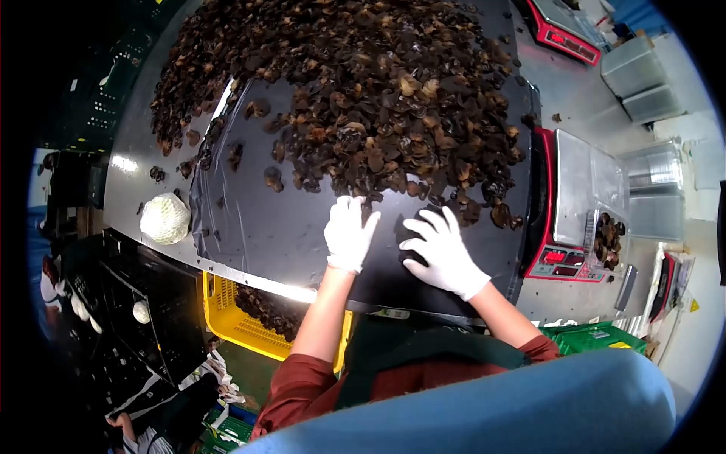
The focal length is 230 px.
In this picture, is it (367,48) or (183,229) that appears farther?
(183,229)

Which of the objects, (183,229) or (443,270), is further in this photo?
(183,229)

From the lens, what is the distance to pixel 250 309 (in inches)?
33.19

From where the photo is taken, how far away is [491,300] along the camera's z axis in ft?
1.072

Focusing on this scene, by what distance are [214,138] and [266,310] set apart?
67.3cm

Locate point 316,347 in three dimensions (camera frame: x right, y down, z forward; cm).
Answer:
(-11.0, 18.1, 32.7)

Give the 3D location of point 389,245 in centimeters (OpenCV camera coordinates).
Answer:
(0.7, 2.2, 42.8)

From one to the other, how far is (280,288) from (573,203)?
609 mm

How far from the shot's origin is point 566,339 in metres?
0.467

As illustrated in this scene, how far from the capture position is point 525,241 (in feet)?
1.437

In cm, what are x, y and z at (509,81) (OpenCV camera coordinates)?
(30.0, -36.7, 41.5)

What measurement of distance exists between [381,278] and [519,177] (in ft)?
1.188

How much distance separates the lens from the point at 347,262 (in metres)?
0.374

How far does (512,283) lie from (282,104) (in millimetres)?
625

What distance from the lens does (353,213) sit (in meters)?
0.382

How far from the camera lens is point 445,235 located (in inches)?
14.33

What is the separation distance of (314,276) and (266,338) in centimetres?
56.2

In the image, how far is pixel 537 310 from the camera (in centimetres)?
45.0

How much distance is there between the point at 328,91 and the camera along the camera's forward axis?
343 millimetres

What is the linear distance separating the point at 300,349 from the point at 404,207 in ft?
1.014
